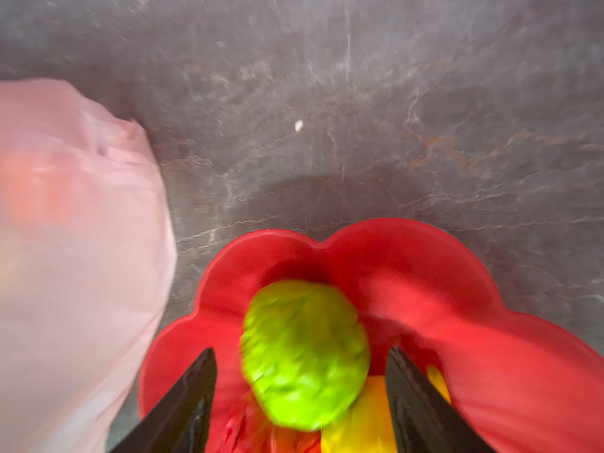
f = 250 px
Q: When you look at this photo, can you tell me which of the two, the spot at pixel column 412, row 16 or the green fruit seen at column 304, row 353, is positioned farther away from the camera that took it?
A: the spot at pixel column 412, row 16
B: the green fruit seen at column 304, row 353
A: A
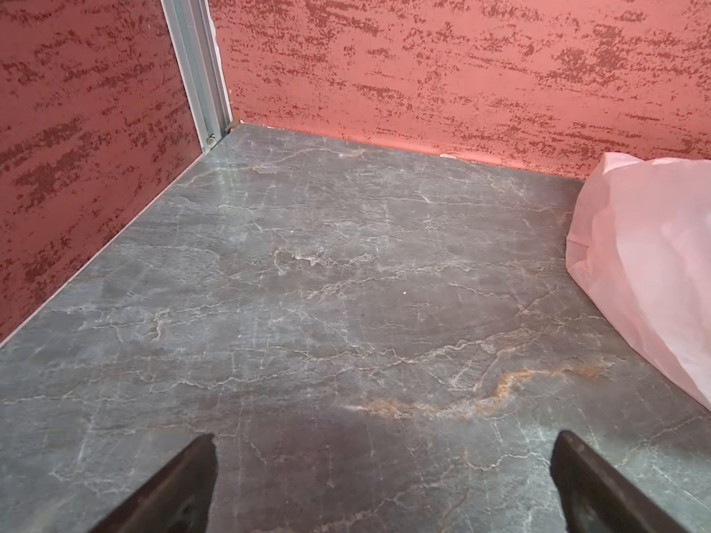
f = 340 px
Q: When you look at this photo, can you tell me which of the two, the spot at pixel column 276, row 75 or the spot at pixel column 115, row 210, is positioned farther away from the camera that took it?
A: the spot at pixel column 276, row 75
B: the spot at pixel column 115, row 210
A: A
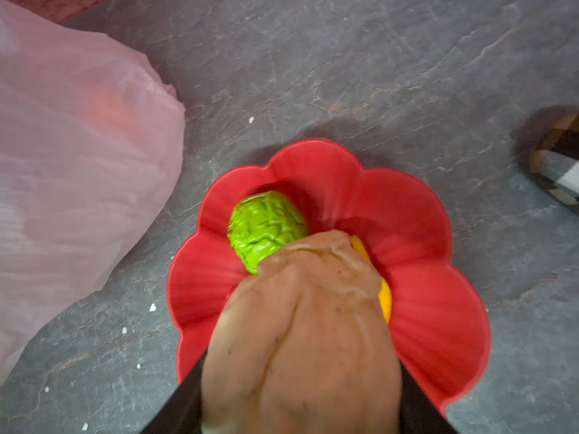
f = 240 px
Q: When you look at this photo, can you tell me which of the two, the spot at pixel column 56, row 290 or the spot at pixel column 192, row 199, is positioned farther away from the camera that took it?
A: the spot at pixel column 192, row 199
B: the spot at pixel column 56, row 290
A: A
